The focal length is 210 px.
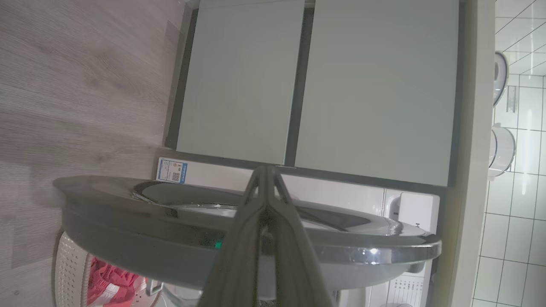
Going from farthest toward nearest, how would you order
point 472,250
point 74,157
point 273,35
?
point 273,35, point 74,157, point 472,250

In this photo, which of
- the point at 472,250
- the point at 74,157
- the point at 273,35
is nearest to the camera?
the point at 472,250

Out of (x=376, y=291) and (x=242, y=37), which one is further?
(x=242, y=37)

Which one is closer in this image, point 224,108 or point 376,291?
point 376,291

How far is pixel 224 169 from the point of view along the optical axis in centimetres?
65.8

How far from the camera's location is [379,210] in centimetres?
54.0

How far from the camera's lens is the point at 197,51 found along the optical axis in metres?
0.734

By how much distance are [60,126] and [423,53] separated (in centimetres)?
92.3

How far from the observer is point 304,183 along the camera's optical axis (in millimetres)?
597

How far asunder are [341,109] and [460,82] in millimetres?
299

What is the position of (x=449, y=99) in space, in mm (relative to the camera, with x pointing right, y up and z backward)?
(446, 159, -514)

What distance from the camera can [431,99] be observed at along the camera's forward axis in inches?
20.75

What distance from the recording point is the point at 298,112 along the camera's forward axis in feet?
2.060

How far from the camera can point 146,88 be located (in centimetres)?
69.2

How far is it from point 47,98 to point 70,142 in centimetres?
10.7

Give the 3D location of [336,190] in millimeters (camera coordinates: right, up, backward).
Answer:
(170, -78, -567)

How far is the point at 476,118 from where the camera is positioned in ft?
1.439

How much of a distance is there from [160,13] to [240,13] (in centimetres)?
28.2

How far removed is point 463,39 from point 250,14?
621 mm

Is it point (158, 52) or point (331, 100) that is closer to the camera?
point (331, 100)

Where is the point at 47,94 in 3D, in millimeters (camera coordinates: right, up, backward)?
(-502, 150, -435)

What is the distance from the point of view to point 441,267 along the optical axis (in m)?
0.479

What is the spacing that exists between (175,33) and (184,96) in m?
0.272
